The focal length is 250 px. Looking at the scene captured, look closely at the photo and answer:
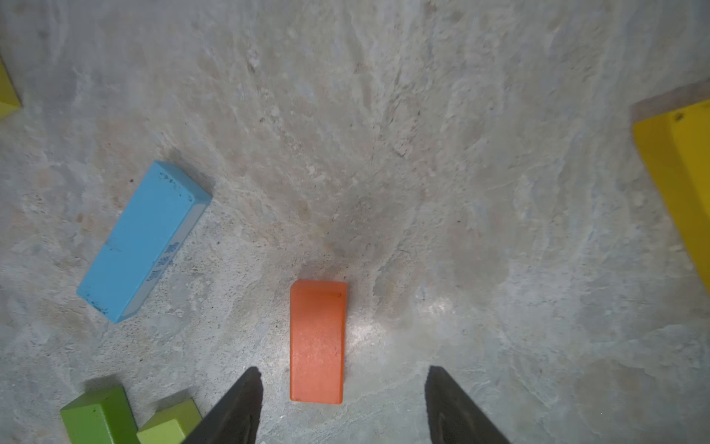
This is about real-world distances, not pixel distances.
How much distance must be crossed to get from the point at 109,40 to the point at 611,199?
10.89 inches

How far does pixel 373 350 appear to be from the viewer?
0.485 feet

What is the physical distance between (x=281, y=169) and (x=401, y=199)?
6.8cm

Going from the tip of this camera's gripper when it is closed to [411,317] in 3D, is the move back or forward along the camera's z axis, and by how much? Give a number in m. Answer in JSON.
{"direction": "forward", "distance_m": 0.048}

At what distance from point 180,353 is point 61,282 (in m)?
0.086

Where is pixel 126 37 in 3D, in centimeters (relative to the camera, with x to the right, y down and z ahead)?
(-11.7, -10.0, 13.4)

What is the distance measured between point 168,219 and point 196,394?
10.7 centimetres

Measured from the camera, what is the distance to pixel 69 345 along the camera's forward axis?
162 millimetres

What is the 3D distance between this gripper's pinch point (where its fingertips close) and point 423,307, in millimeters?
66

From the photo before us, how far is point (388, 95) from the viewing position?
0.129 meters

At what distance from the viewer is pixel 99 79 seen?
138 millimetres

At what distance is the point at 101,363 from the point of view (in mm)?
162

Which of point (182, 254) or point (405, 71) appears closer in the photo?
point (405, 71)

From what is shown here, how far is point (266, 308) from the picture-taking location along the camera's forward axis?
0.149 m

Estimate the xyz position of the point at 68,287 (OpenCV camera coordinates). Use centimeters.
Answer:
(-17.4, 3.0, 15.7)

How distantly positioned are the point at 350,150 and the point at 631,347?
0.185 metres

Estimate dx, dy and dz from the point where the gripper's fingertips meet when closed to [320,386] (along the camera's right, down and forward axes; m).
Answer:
(-0.014, 0.027, 0.041)

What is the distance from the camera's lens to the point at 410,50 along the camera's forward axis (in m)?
0.126

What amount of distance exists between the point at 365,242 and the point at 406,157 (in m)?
0.048

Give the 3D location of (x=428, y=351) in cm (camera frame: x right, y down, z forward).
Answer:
(4.9, 6.3, 14.5)

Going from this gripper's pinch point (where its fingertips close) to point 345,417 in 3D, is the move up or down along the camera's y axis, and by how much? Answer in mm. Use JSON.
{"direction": "down", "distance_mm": 55}

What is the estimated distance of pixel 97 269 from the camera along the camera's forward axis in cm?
13.8

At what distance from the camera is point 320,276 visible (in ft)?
0.474
